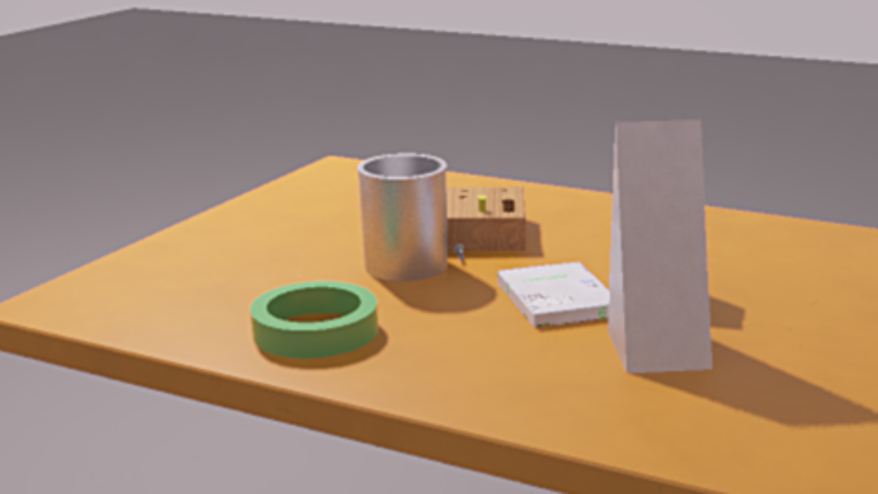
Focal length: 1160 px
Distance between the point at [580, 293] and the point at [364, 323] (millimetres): 189 millimeters
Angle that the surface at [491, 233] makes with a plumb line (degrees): 0 degrees
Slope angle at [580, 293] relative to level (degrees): 0 degrees
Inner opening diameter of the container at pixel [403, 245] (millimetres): 71 millimeters
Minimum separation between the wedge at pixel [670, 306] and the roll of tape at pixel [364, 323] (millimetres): 185 millimeters
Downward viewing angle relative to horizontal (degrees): 20 degrees
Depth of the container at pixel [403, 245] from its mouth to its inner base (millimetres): 88 millimeters
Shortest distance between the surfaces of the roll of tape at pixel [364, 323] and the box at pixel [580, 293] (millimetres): 119 millimeters
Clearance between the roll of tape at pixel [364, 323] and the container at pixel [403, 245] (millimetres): 70 millimeters
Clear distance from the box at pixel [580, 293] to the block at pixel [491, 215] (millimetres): 75 millimeters
